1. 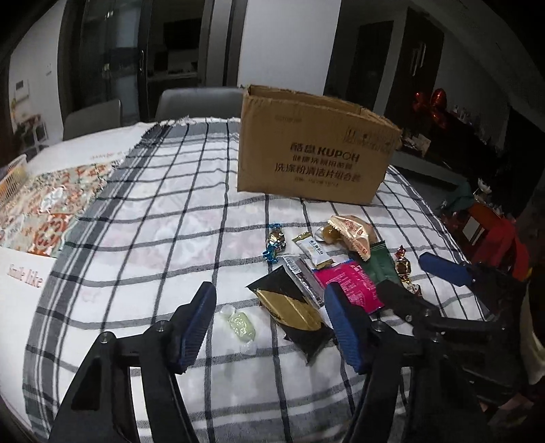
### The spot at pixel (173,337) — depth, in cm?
7.1cm

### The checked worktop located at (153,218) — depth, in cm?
25.9cm

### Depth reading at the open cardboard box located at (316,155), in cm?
26.9cm

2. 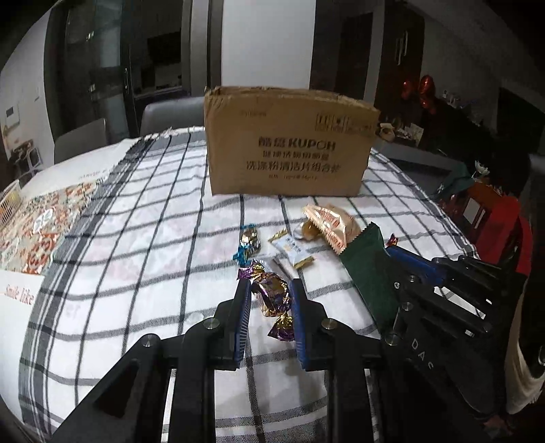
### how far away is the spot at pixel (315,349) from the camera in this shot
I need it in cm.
6.9cm

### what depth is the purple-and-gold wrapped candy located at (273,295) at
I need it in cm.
11.4cm

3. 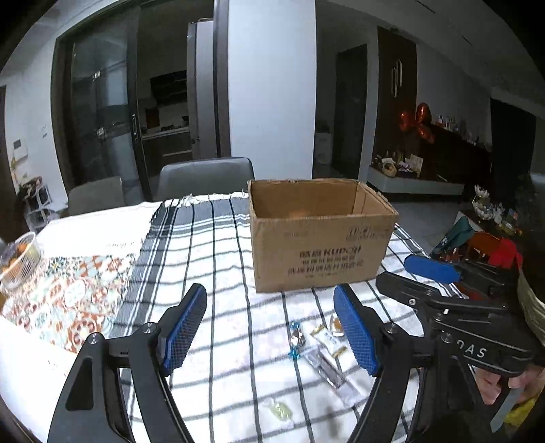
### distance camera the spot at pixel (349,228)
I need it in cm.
28.5cm

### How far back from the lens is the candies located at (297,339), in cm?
26.4cm

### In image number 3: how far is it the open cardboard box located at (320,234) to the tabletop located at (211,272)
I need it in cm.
22.7cm

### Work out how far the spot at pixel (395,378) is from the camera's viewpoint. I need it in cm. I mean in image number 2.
4.9cm

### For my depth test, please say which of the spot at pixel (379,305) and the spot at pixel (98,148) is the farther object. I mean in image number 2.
The spot at pixel (98,148)

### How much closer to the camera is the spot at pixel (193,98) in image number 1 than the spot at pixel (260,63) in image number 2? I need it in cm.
41.4cm

